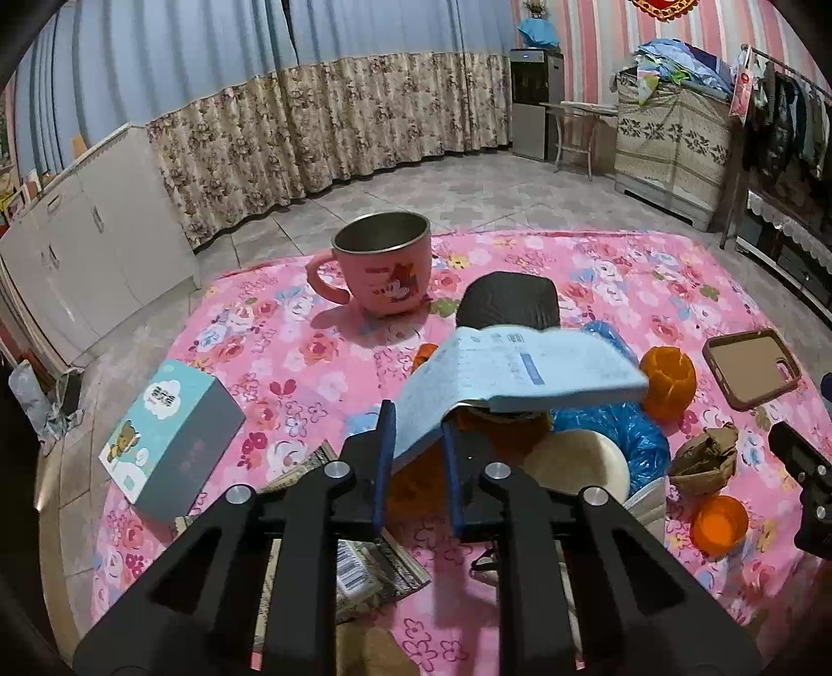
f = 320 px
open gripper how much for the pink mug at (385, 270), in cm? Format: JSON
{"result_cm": 10.4}

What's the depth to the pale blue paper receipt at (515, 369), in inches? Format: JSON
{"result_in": 4.3}

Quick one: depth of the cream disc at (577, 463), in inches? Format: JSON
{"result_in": 5.1}

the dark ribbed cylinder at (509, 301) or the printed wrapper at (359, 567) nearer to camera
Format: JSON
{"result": "printed wrapper"}

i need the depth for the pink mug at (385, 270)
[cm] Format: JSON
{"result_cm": 23.0}

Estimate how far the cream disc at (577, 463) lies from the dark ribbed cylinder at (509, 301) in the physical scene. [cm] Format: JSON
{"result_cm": 9.4}

